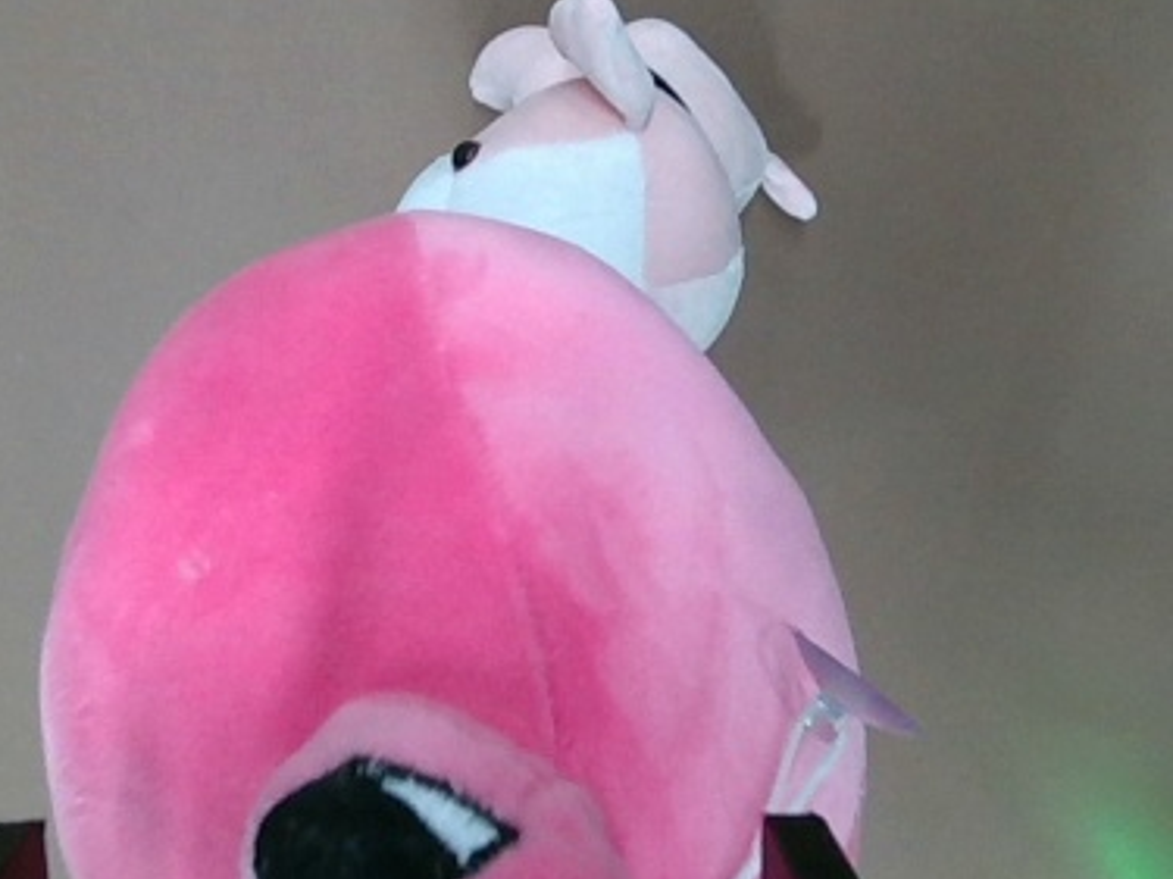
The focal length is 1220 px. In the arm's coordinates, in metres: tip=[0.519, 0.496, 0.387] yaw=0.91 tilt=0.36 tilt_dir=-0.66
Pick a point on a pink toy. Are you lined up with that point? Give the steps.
Pink toy: at (448, 664)
Going straight down, the gripper lands at: (448, 116)
Offset right in the image ≈ 0.006 m
Offset up in the image ≈ 0.026 m (measured in the arm's xy plane; from this camera angle, the point appears below the landing spot)
Image right, in the arm's axes = (cos(yaw), sin(yaw)) = (cos(0.91), sin(0.91)) = (0.614, 0.790)
Image up, in the arm's axes = (-sin(yaw), cos(yaw)) = (-0.790, 0.614)
Move = offset right · image right + offset up · image up = 0.006 · (0.614, 0.790) + 0.026 · (-0.790, 0.614) = (-0.017, 0.021) m
Target = tip + move = (0.519, 0.496) + (-0.017, 0.021) = (0.502, 0.517) m
Distance to move = √((-0.017)² + 0.021²) = 0.027 m
Lined up (within 0.02 m)? 0.027 ≥ 0.02, so no
